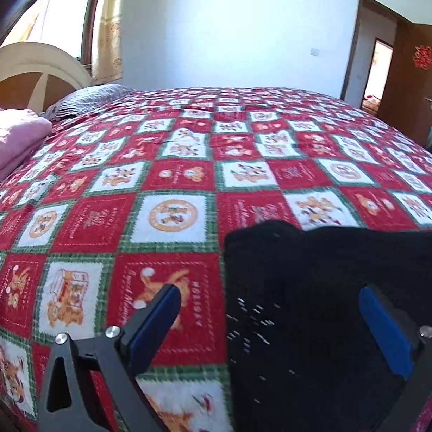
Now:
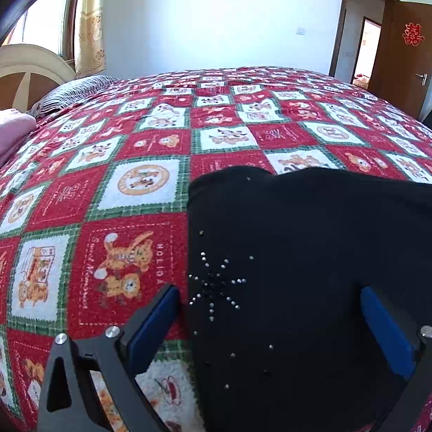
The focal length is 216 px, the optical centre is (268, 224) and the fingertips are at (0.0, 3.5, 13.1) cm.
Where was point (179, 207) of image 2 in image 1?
[210, 247]
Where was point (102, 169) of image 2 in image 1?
[130, 197]
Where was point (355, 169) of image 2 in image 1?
[365, 213]
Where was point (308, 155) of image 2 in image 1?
[322, 197]
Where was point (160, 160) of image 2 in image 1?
[187, 196]
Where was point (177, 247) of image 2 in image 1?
[212, 287]
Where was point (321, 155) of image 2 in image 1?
[334, 197]
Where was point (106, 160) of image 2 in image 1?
[133, 187]
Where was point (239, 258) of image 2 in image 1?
[271, 304]
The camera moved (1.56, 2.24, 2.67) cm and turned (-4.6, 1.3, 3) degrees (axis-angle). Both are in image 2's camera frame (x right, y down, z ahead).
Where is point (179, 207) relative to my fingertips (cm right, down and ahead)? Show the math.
Same point in image 1: (210, 247)
Lens distortion: too large to triangulate
Depth: about 16.2 cm
Right of the camera: about -7.1 cm
Down from the camera: about -1.4 cm
Offset = (right, down, depth) - fingertips = (-7.1, -1.4, 16.2) - (0.0, 3.5, 13.1) = (-7.1, -4.9, 3.1) cm
Between the fingers? no
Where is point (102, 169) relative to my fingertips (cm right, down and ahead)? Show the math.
Same point in image 1: (130, 197)
Lens distortion: too large to triangulate
Depth: about 18.4 cm
Right of the camera: about -18.6 cm
Down from the camera: about -6.2 cm
Offset = (right, down, depth) - fingertips = (-18.6, -6.2, 18.4) - (0.0, 3.5, 13.1) = (-18.6, -9.7, 5.3) cm
Between the fingers? no
